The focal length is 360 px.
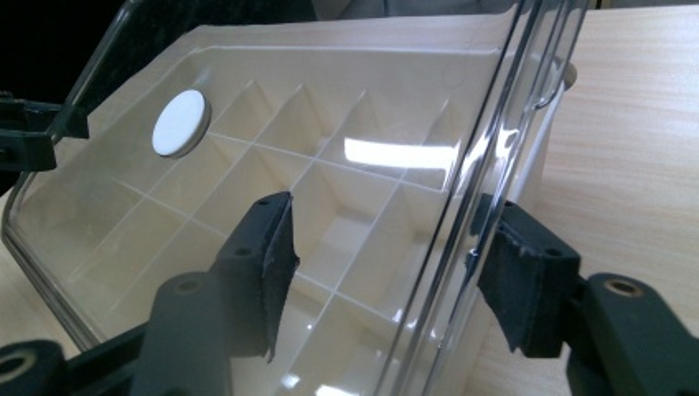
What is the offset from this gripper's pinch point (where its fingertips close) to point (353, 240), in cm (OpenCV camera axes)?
(-0.6, 2.0, 11.2)

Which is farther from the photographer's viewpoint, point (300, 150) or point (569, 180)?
point (300, 150)

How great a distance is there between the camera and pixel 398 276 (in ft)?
0.661

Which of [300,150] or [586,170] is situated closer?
[586,170]

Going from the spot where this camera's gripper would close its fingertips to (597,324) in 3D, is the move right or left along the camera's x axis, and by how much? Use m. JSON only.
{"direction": "right", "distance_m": 0.033}

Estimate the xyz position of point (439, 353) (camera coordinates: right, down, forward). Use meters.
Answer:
(0.024, 0.041, 0.094)

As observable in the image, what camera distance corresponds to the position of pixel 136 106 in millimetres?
280

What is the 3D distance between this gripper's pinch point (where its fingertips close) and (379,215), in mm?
62

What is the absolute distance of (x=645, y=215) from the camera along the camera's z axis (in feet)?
0.587

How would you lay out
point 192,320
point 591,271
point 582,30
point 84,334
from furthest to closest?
point 582,30
point 591,271
point 84,334
point 192,320

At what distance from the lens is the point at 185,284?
0.068m

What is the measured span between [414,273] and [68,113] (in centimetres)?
26.3

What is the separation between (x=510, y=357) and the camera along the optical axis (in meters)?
0.161

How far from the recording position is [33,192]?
23.8cm

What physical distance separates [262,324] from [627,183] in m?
0.207

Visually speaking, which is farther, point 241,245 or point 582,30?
point 582,30

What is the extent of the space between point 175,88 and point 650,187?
0.334m

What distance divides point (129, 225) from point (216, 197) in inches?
2.86

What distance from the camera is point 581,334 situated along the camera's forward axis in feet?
0.216

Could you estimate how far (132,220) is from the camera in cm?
24.5

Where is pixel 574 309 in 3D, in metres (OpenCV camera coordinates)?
(0.043, 0.021, 0.068)

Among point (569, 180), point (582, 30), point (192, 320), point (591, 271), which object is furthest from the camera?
point (582, 30)

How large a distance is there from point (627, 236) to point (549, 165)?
5.7 centimetres

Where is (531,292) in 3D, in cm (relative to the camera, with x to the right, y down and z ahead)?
(3.7, 1.9, 7.1)

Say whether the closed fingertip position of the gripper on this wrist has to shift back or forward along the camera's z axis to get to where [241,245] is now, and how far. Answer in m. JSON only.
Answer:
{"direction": "back", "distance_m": 0.036}

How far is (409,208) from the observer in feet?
0.631

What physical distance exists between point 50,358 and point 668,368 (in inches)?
3.47
